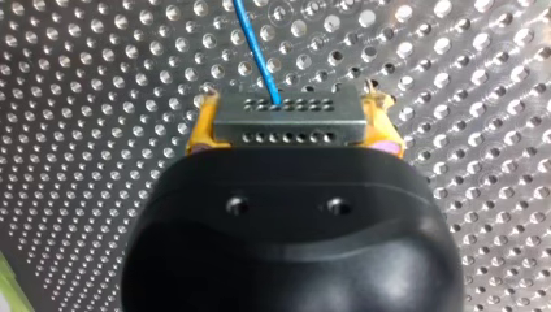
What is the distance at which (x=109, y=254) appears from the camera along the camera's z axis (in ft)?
1.317

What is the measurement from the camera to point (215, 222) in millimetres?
74

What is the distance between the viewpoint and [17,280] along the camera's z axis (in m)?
0.477

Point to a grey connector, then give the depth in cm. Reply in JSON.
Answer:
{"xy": [286, 122], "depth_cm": 11.7}

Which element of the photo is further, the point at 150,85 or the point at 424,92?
the point at 150,85

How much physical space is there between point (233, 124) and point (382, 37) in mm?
147

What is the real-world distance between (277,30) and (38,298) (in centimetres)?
46.0

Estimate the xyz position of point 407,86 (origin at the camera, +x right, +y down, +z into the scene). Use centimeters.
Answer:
(8.1, -4.5, 23.7)

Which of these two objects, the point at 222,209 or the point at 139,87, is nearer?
the point at 222,209

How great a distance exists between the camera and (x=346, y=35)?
0.758 feet

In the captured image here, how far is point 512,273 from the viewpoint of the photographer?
0.942 feet

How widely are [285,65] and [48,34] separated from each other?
0.582ft

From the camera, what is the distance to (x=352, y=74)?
244 millimetres

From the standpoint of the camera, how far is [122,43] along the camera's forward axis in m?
0.272

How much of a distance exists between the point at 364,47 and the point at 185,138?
14.9 centimetres

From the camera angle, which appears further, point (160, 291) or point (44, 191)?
point (44, 191)

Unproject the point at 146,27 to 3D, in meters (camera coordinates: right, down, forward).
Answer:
(-0.086, -0.088, 0.261)

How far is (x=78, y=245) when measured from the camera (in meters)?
0.406
